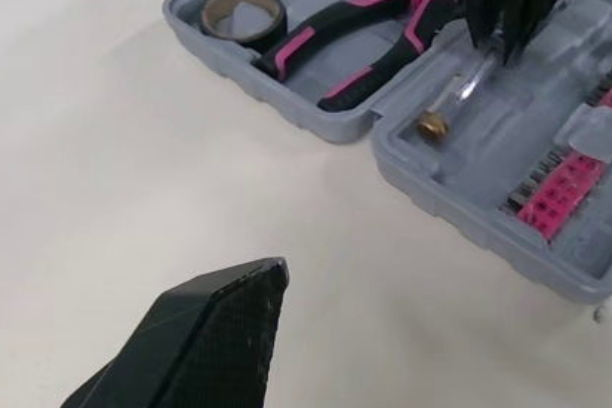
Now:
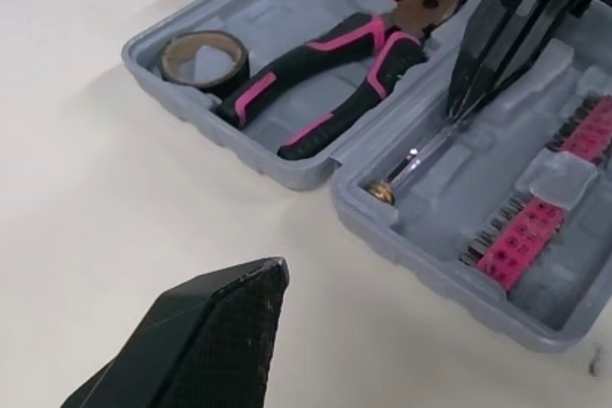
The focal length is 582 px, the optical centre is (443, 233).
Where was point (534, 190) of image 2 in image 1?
[573, 144]
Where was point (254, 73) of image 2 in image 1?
[292, 28]
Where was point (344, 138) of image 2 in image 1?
[384, 91]
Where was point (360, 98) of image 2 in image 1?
[398, 53]
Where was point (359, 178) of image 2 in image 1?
[399, 129]
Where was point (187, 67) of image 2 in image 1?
[226, 22]
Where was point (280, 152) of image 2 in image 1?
[321, 104]
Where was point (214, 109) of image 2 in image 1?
[254, 62]
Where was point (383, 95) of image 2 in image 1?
[421, 50]
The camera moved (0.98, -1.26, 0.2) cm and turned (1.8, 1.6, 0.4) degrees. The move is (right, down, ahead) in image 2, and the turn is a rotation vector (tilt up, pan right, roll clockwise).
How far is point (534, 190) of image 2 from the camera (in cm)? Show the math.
Same point in image 1: (573, 144)
Lens distortion: small
Corrected for the turn = (573, 144) rotated by (-1.8, -1.6, -0.4) degrees = (555, 162)
Shift in y = 162 - 190 = -28 px
Pixels from centre = 162 - 233 = -71 px
Depth = (focal length · move down - pixels from centre · move ahead) / shift = (582 · (-1.26) - (-71) · 0.2) / (-28) = (-733.32 - (-14.2)) / (-28) = -719.12 / (-28) = 25.7 cm
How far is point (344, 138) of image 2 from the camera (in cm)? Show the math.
Same point in image 1: (384, 91)
Lens distortion: small
Corrected for the turn = (384, 91) rotated by (-1.8, -1.6, -0.4) degrees = (367, 110)
Shift in y = 110 - 138 = -28 px
Pixels from centre = 110 - 233 = -123 px
Depth = (focal length · move down - pixels from centre · move ahead) / shift = (582 · (-1.26) - (-123) · 0.2) / (-28) = (-733.32 - (-24.6)) / (-28) = -708.72 / (-28) = 25.3 cm
